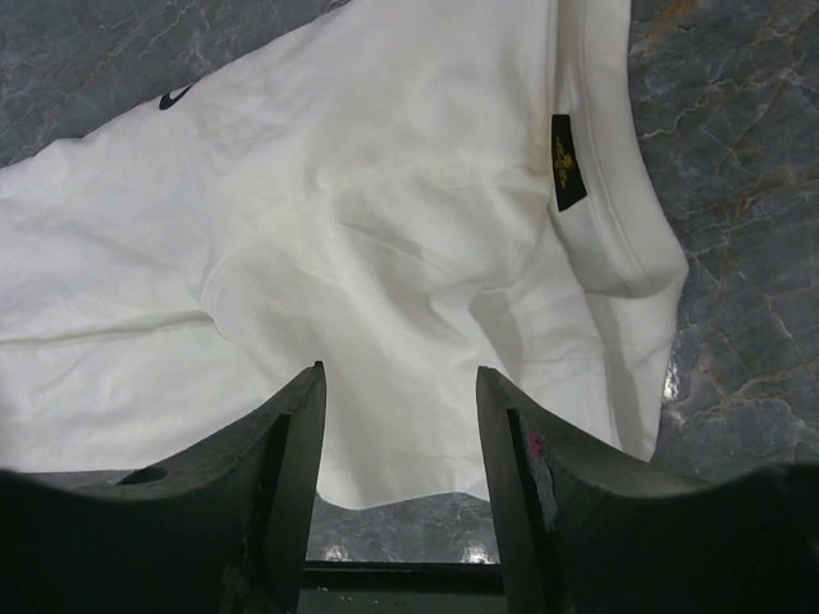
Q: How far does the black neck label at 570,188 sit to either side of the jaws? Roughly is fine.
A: right: 3 inches
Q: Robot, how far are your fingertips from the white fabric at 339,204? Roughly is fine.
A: roughly 6 inches
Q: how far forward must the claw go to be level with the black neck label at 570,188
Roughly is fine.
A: roughly 4 inches
